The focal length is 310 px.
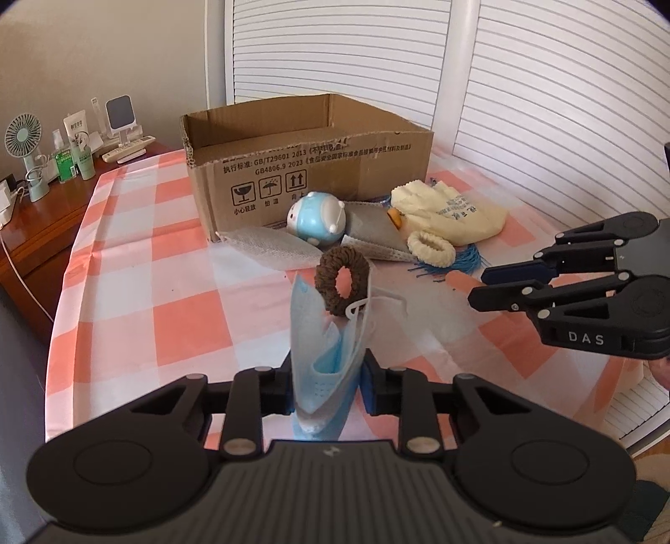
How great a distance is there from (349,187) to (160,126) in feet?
2.800

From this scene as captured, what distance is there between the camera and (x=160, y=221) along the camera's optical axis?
0.945ft

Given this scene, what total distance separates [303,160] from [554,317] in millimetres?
218

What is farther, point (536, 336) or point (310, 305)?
point (536, 336)

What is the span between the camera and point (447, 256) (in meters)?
0.246

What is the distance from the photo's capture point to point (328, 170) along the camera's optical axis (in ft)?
0.884

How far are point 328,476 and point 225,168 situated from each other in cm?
22.6

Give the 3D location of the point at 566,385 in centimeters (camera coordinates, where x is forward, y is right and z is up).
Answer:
(17.2, 17.2, -7.8)

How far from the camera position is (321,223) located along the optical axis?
23.8 centimetres

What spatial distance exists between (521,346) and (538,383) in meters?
0.033

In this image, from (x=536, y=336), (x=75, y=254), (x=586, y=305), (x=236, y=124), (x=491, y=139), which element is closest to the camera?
(x=586, y=305)

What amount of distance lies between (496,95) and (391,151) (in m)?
0.290

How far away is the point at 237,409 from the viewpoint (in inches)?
2.82

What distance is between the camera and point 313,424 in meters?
0.106

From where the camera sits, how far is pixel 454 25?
0.356 m

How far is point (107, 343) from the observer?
0.181 metres

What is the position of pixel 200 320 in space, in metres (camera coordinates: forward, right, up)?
(0.206, -0.092, -0.029)

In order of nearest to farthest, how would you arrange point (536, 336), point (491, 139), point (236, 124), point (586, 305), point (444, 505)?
point (444, 505), point (586, 305), point (536, 336), point (236, 124), point (491, 139)

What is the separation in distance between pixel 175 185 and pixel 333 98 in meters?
0.287

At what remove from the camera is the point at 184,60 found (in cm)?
71.7

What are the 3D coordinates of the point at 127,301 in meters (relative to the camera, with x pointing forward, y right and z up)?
(0.210, -0.162, -0.017)

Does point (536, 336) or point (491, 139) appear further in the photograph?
point (491, 139)

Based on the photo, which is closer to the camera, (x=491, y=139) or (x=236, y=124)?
(x=236, y=124)
